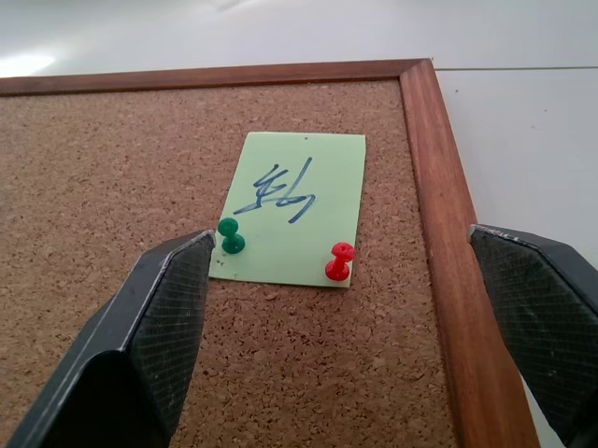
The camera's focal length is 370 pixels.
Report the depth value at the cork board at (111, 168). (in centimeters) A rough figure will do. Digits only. 16
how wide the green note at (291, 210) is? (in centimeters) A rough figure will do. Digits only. 5
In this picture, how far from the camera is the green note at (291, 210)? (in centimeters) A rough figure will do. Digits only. 14
